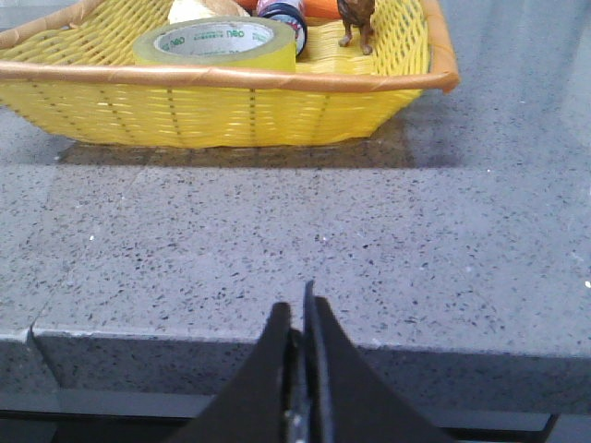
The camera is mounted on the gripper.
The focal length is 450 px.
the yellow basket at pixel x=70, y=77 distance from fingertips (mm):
215
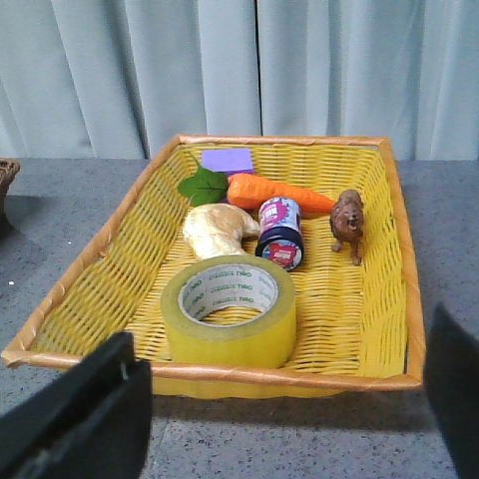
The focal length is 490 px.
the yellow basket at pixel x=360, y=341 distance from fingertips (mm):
317
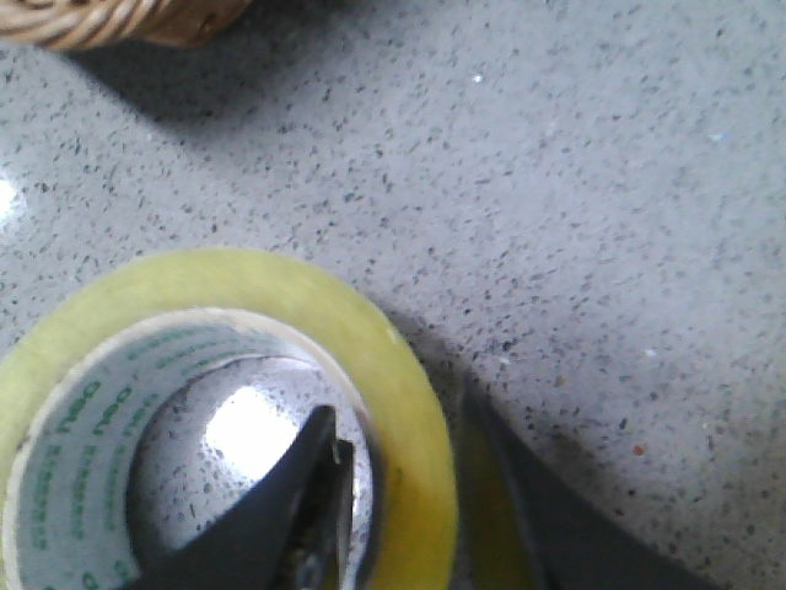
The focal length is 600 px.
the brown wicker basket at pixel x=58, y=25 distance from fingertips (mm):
122
